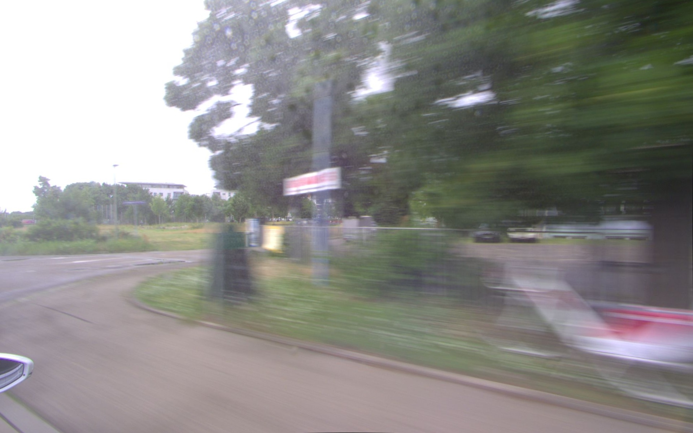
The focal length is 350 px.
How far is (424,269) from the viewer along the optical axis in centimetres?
608

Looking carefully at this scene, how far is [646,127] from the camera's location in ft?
8.35

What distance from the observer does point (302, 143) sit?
954 cm

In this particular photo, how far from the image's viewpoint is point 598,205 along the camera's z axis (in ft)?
10.2

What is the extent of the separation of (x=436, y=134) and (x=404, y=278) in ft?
7.93

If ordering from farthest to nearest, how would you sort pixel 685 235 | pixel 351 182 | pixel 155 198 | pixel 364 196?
1. pixel 155 198
2. pixel 351 182
3. pixel 364 196
4. pixel 685 235

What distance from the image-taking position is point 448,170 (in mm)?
5153

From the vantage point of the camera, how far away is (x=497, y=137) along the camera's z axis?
16.7ft

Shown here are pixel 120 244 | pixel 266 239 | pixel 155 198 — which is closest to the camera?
pixel 266 239

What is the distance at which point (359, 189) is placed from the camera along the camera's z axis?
29.0 ft

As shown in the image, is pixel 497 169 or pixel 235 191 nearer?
pixel 497 169

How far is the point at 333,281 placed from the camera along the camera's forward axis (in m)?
6.59

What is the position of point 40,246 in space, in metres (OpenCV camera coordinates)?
(-17.70, 1.33, 20.50)

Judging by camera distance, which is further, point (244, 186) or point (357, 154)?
point (244, 186)

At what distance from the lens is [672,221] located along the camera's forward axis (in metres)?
3.65

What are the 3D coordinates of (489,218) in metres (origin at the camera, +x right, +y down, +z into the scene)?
(1.58, -0.05, 3.91)

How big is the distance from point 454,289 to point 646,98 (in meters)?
4.34

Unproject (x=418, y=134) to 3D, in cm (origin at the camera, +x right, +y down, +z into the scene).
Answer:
(98, -118, 486)

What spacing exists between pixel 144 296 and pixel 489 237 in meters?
5.96

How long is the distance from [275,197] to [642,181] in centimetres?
957

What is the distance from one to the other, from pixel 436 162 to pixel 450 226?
126 cm

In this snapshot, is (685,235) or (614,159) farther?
(685,235)

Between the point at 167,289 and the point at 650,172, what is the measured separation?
7439 millimetres
